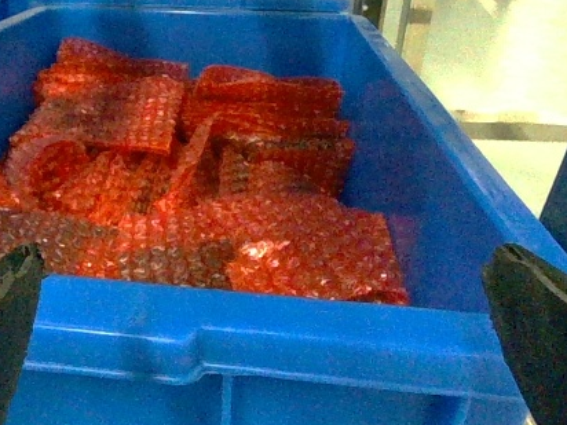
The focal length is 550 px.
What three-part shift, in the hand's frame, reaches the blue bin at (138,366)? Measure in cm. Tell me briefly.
2.8 cm to the left, 5.5 cm down and 1.9 cm forward, relative to the hand.
